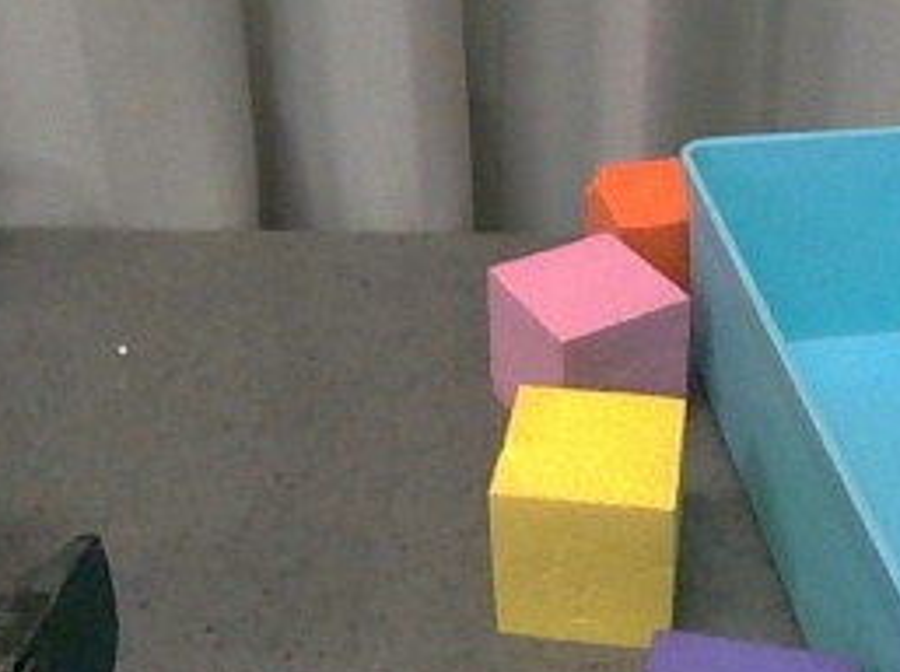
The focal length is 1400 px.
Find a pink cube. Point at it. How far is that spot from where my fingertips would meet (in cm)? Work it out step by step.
Where the fingertips would meet: at (654, 575), depth: about 10.0 cm
Pink cube: at (586, 316), depth: about 52.4 cm
Forward = object depth - fingertip depth = 52.4 - 10.0 = 42.4 cm
Right of the fingertips: about 0.8 cm
Down from the fingertips: about -0.2 cm
Straight-line distance = sqrt(forward^2 + right^2 + down^2) = sqrt(42.4^2 + 0.8^2 + (-0.2)^2) = 42.4 cm
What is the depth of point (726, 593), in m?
0.486
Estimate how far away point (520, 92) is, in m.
0.731
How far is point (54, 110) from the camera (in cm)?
69.6
